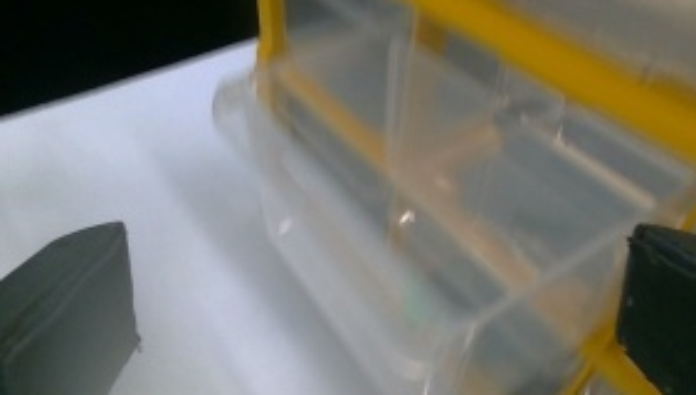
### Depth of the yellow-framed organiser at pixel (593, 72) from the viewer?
~158 millimetres.

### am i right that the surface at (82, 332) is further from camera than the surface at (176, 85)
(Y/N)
N.

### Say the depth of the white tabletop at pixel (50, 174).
~440 millimetres.

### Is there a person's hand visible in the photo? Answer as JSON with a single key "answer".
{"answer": "no"}

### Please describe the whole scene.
Two dark gripper fingers show at the left and right edges of a slightly blurred view. Between them is a clear plastic drawer or bin that sticks out from a yellow frame. It sits over a white surface, with a black area in the upper left.

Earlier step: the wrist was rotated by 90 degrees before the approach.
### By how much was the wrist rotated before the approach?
90 degrees

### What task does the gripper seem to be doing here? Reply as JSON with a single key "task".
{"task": "reaching toward or handling a clear plastic drawer in a yellow frame"}

